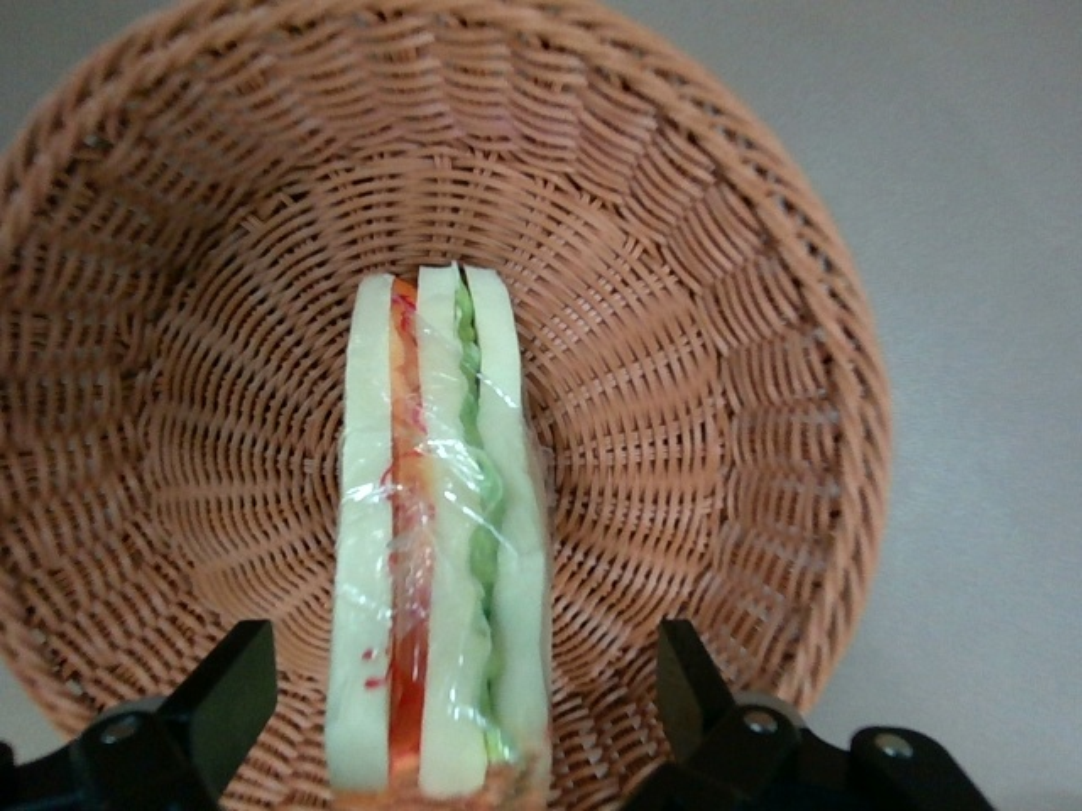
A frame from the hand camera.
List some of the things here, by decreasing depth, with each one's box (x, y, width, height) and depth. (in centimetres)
brown wicker basket: [0, 0, 889, 809], 22.3 cm
wrapped sandwich: [325, 265, 226, 544], 13.2 cm

